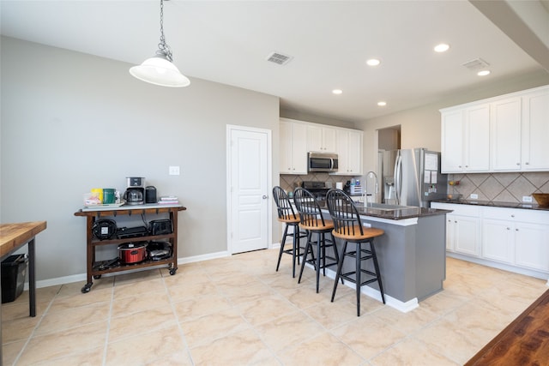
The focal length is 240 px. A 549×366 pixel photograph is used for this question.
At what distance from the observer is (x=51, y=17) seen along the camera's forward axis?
231 cm

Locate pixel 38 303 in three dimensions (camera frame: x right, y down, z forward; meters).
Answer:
(-2.33, 1.19, 2.39)

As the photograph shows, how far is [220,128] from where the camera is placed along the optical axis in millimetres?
3805

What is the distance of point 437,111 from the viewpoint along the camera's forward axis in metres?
4.53

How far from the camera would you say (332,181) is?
19.1ft

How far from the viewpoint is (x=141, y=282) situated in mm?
2900

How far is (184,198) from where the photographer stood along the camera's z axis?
3535 mm

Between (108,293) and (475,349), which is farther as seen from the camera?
(108,293)

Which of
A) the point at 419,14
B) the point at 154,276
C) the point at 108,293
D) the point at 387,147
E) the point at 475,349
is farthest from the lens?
the point at 387,147

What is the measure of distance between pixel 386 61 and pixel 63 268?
466 centimetres

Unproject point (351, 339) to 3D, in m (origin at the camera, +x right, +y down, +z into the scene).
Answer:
(0.58, 1.19, 1.83)

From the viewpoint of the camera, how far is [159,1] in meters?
2.09

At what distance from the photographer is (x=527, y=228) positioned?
303cm

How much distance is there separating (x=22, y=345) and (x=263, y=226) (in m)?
3.00

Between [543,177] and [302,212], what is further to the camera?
[543,177]

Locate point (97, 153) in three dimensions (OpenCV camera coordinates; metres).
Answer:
(-2.19, -0.37, 2.99)

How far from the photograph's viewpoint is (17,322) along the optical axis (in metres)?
2.07

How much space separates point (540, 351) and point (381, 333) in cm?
114

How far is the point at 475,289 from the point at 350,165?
353 centimetres

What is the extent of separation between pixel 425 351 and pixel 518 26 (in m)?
2.38

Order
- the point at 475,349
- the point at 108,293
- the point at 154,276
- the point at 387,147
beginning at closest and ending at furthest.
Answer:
1. the point at 475,349
2. the point at 108,293
3. the point at 154,276
4. the point at 387,147

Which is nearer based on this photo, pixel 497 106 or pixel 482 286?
pixel 482 286

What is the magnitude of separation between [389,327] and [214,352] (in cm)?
139
